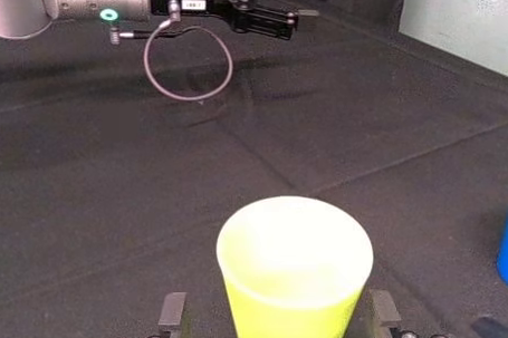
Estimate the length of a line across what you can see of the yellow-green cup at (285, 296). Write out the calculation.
Real size ~ 5.7 cm
Endpoints: (231, 310), (369, 275)
Apparent size = sqrt((369 - 231)**2 + (310 - 275)**2) = 142 px
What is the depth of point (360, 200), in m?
0.334
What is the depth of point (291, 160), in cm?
38.0
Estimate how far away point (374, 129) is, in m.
0.421
